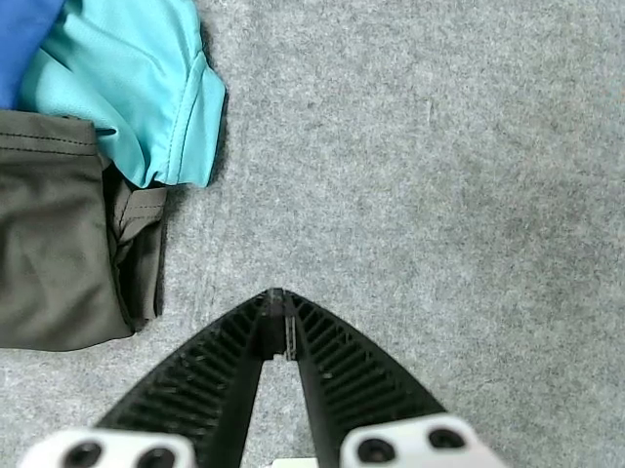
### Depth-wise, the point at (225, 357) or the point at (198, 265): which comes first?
the point at (225, 357)

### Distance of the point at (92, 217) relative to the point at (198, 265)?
6.8 centimeters

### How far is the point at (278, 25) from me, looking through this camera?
28.4 centimeters

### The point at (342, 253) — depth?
28.0 centimeters

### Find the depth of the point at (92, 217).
24.8 centimeters

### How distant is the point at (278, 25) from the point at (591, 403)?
30.4 centimeters

